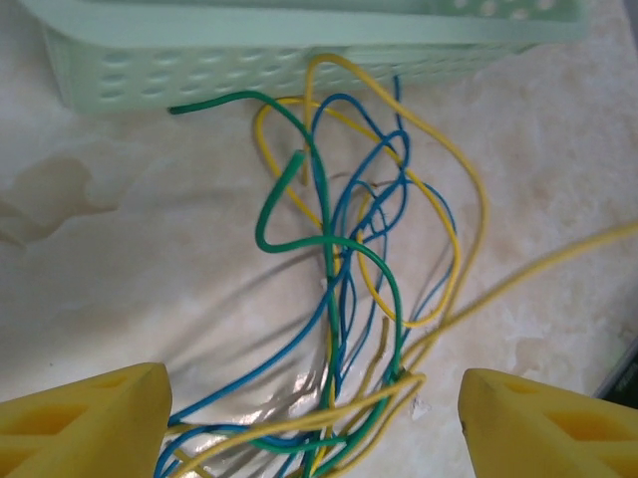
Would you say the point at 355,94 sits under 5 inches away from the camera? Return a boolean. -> False
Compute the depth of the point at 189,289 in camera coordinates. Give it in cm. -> 17.1 centimetres
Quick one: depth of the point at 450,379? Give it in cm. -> 24.1 centimetres
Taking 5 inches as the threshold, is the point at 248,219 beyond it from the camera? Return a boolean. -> True
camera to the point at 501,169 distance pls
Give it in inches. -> 11.4 inches
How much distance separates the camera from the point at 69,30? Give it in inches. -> 3.3 inches
